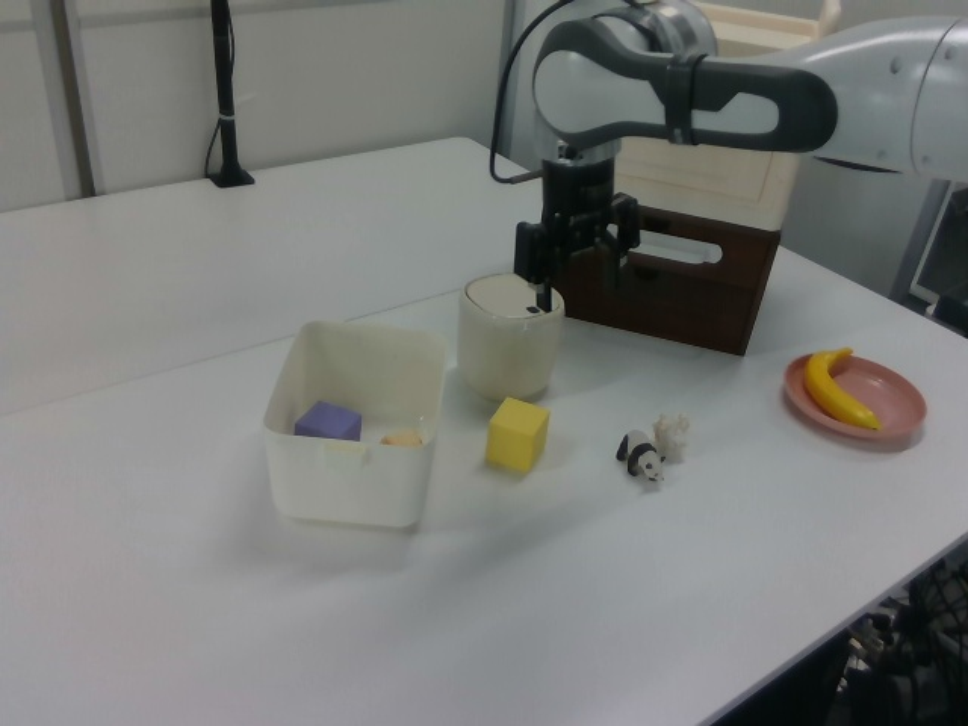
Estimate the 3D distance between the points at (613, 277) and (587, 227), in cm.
8.5
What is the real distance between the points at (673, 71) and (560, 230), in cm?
28.3
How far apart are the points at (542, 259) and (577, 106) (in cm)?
25.9
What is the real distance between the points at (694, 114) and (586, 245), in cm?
30.0
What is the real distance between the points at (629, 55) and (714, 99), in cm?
8.3
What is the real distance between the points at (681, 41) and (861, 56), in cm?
17.7
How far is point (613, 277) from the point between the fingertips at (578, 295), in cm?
4.5
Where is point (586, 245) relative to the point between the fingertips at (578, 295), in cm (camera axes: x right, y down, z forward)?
0.4, -5.0, -4.2
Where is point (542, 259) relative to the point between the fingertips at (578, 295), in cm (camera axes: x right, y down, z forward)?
-4.3, -3.6, -4.1
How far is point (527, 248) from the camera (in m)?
0.949
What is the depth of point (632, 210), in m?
0.994
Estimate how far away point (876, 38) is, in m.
0.646
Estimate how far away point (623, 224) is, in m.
1.012
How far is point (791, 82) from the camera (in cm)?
64.7
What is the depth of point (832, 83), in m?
0.643
